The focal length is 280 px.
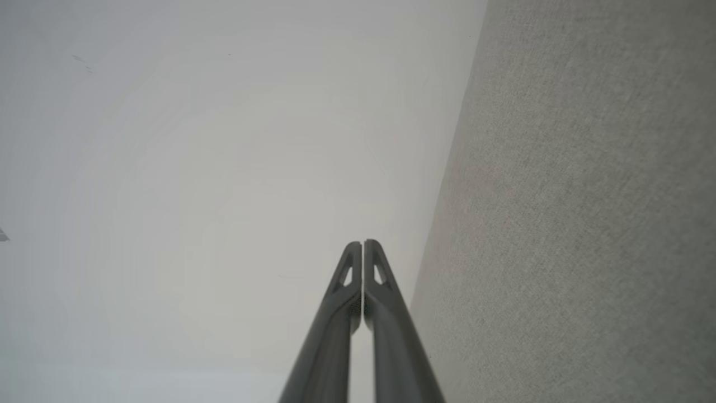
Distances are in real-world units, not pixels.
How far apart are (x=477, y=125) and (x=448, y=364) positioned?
0.287 meters

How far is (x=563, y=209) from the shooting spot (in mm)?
165

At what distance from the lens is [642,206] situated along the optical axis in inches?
4.71

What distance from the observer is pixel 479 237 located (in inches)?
10.61

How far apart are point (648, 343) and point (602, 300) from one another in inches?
1.05

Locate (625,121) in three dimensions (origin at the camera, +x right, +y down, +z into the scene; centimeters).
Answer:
(13.0, -3.8, 12.8)

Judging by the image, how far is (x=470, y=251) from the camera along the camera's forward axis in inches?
11.36

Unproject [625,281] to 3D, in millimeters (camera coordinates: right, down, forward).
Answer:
(130, 39, 127)

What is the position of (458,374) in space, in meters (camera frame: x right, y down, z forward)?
(0.115, 0.196, 0.305)

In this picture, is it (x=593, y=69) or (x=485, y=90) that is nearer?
(x=593, y=69)

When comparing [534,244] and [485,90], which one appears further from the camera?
[485,90]

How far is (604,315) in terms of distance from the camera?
0.449ft

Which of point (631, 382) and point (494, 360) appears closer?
point (631, 382)

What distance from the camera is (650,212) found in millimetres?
116

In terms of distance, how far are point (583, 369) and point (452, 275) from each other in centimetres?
18.6

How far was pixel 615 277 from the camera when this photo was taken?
132mm

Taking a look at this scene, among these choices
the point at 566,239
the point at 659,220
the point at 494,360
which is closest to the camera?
the point at 659,220

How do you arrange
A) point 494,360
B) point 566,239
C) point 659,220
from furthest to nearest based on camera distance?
point 494,360 > point 566,239 > point 659,220

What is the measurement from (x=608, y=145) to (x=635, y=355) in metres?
0.102

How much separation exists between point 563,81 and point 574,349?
16.2cm

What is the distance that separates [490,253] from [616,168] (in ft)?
0.430

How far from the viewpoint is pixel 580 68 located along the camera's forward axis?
0.155 metres

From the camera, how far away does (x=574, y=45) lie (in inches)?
6.29
